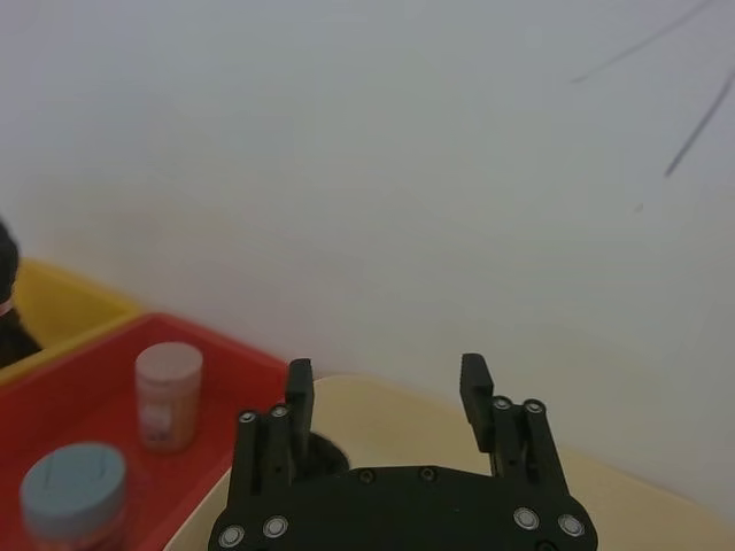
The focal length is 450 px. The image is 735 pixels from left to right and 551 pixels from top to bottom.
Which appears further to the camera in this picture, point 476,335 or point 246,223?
point 246,223

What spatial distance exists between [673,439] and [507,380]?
0.13 metres

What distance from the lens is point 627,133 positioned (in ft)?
0.93

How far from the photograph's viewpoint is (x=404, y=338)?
15.24 inches

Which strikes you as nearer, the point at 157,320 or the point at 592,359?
the point at 592,359

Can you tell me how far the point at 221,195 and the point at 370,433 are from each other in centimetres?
25.0

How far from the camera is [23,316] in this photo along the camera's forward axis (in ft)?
1.53

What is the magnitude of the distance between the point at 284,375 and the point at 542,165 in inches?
10.53

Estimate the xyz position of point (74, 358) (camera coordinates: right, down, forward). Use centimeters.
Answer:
(-23.5, 6.6, 35.6)

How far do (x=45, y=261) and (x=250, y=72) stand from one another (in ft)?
1.08

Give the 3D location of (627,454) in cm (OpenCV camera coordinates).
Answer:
(20.7, 14.3, 35.8)

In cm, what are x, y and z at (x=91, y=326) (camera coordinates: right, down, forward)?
(-28.2, 5.2, 45.4)

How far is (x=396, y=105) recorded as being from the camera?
322 millimetres

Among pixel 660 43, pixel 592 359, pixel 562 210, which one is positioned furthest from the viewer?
pixel 592 359

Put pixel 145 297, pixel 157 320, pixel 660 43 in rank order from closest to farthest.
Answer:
pixel 660 43 → pixel 157 320 → pixel 145 297

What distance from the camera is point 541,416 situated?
14.4cm

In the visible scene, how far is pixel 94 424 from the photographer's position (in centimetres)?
38.1

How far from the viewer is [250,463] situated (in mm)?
125

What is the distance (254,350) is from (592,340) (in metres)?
0.28

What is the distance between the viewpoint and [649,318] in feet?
1.04

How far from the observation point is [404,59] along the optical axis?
1.015 ft

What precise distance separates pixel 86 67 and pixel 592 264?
44.8 centimetres

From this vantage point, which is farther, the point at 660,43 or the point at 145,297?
the point at 145,297
